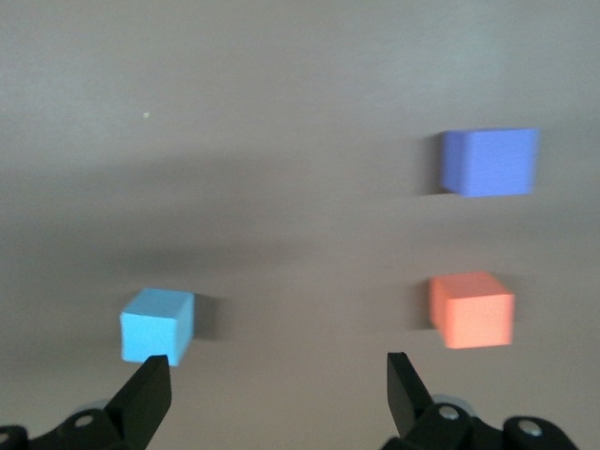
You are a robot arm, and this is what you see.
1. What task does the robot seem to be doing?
It seems to be getting ready to pick up or move one of the coloured blocks.
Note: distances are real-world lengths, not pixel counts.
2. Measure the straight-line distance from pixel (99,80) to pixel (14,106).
~9.6 centimetres
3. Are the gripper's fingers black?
Yes, they are black
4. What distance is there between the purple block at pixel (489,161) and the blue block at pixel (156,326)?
About 36.6 centimetres, straight-line.
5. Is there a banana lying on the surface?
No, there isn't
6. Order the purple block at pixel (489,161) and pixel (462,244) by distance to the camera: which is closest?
The purple block at pixel (489,161) is the nearer one.
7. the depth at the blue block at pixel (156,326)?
That's 38.9 centimetres.
